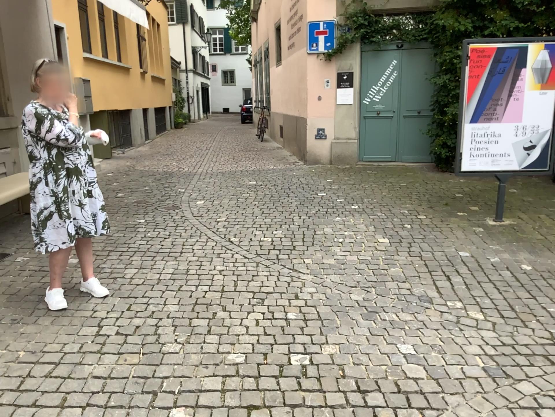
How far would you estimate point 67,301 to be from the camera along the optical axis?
316 centimetres

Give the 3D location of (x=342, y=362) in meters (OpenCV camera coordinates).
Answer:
(0.39, 0.85, 2.55)

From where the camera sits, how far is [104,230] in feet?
10.4

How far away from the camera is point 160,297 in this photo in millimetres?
3301

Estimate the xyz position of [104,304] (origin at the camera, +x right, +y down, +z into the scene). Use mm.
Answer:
(-1163, 656, 3170)

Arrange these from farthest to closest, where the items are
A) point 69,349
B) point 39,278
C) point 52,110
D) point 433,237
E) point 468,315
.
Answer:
point 433,237
point 39,278
point 468,315
point 52,110
point 69,349

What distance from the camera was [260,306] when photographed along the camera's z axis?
321 centimetres

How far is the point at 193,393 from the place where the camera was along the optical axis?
2.24 meters

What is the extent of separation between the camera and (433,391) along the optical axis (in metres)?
2.33

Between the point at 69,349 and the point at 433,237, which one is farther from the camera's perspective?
the point at 433,237

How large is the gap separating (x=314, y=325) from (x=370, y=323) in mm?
374

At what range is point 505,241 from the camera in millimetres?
4664

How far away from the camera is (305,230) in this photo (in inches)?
197

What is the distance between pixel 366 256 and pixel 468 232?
1.38 metres

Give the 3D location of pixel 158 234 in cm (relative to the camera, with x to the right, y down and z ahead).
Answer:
(-119, 27, 476)

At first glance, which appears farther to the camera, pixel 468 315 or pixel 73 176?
pixel 468 315

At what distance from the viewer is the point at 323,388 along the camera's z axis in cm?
231

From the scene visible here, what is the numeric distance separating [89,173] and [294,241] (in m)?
2.23

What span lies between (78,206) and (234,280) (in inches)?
51.6

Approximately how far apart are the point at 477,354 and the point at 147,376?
1.86 metres

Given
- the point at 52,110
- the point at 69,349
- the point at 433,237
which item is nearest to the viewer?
the point at 69,349

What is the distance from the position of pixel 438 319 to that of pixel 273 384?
1.33 m

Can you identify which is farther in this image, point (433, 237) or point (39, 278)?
point (433, 237)
